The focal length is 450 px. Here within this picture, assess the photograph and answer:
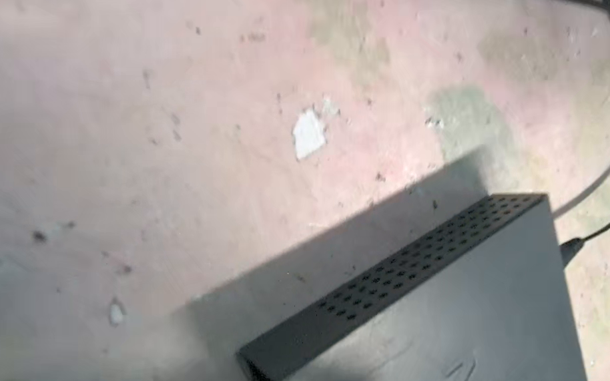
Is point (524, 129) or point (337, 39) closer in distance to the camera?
point (337, 39)

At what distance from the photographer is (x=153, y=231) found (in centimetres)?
11.0

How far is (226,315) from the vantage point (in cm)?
11.6

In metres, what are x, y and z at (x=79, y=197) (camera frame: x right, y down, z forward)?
(-0.046, 0.002, 0.104)

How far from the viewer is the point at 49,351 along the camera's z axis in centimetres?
10.1

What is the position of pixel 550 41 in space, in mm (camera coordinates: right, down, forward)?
(102, -57, 173)

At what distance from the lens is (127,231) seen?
0.353 ft

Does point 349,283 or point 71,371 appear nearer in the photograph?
point 71,371

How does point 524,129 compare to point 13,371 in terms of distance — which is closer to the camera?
point 13,371

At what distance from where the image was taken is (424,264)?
0.395ft

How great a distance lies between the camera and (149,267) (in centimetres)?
10.9

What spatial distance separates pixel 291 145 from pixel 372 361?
5.6 cm

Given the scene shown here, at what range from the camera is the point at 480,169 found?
0.156m

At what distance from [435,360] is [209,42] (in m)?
0.093

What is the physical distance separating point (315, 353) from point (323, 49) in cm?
7.6

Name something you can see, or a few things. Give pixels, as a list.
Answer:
- plug (570, 249)

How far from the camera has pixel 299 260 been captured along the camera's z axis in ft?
0.410

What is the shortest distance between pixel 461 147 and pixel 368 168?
40 mm
